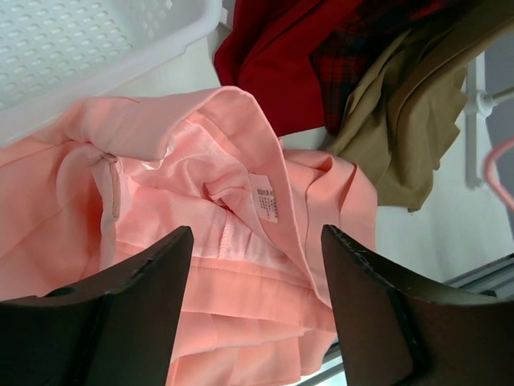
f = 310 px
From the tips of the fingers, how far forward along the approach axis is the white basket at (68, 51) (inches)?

8.3 in from the fingertips.

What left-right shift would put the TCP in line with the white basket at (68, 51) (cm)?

Roughly 17.8 cm to the left.

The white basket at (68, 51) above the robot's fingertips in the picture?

Yes.

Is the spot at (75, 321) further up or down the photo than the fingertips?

The spot at (75, 321) is further down in the photo.

